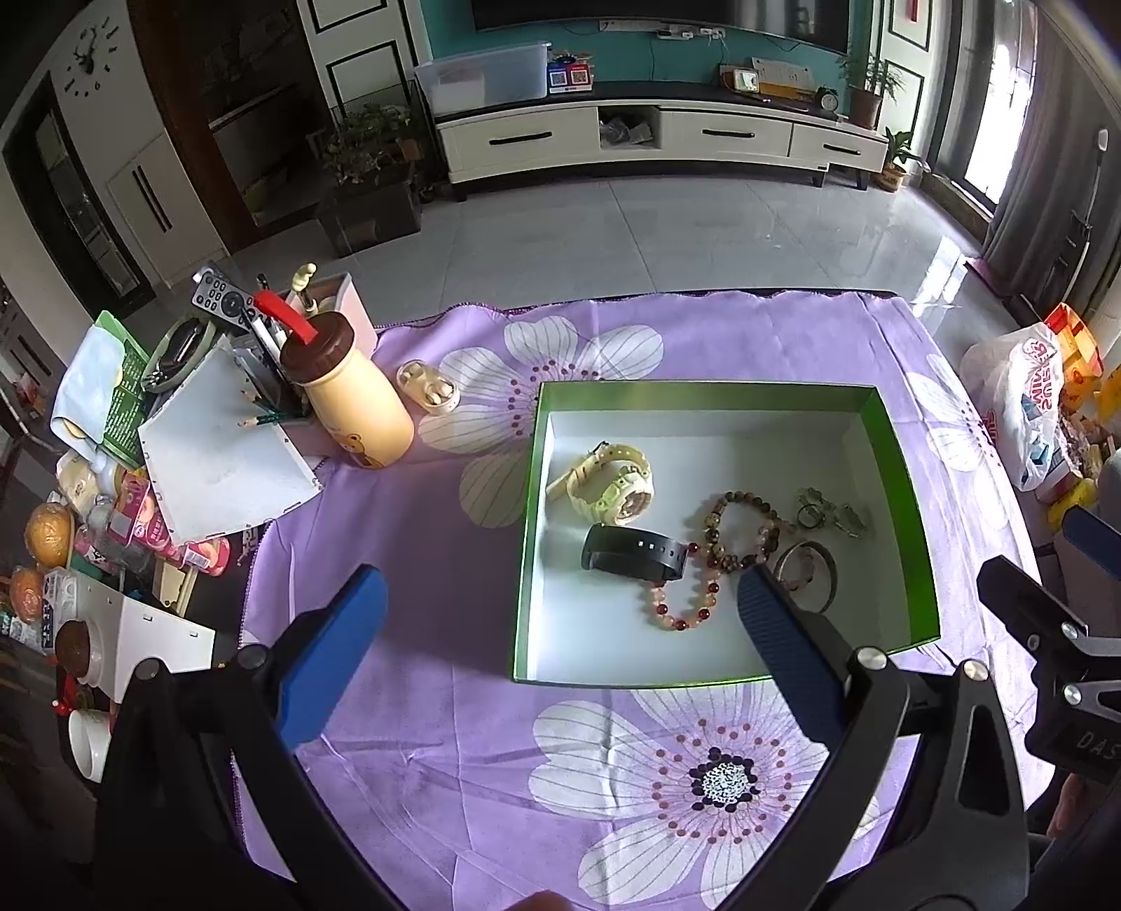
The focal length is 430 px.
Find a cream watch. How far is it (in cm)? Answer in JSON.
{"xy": [610, 484], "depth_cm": 30.0}
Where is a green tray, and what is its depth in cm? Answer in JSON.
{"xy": [904, 491], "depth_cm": 23.9}
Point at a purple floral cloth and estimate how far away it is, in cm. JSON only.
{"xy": [421, 561], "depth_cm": 32.1}
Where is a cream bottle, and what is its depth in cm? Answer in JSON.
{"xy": [358, 414], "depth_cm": 31.7}
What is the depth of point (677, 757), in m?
0.23
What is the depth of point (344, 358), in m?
0.28
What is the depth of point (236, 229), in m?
1.72
